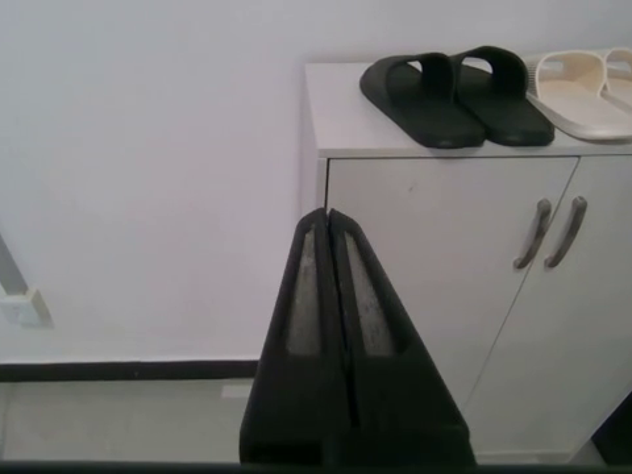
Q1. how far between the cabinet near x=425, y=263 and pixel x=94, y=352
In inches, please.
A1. 28.8 inches.

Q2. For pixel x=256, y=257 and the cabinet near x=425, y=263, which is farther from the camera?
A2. Pixel x=256, y=257.

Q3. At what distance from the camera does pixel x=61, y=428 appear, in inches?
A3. 32.4 inches.

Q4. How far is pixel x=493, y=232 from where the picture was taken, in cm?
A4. 42.6 centimetres.

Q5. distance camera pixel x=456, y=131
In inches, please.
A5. 14.2 inches.

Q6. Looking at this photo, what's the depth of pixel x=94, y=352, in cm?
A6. 85.0 centimetres.

